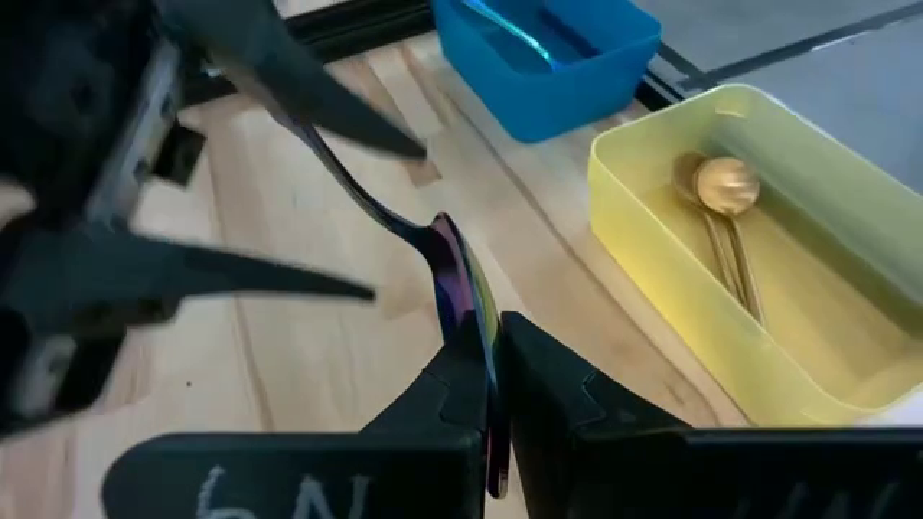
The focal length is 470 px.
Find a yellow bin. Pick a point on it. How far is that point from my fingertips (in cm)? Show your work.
Where the fingertips would meet: pixel (503, 335), depth: about 10.9 cm
Yellow bin: pixel (847, 304), depth: about 26.9 cm
Forward = object depth - fingertip depth = 26.9 - 10.9 = 16.0 cm
Right of the fingertips: about 21.6 cm
Down from the fingertips: about 1.1 cm
Straight-line distance = sqrt(forward^2 + right^2 + down^2) = sqrt(16.0^2 + 21.6^2 + 1.1^2) = 26.9 cm
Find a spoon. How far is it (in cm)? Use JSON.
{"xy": [726, 179], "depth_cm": 30.5}
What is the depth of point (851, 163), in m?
0.256
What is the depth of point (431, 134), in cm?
39.1
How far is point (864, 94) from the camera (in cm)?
156.1
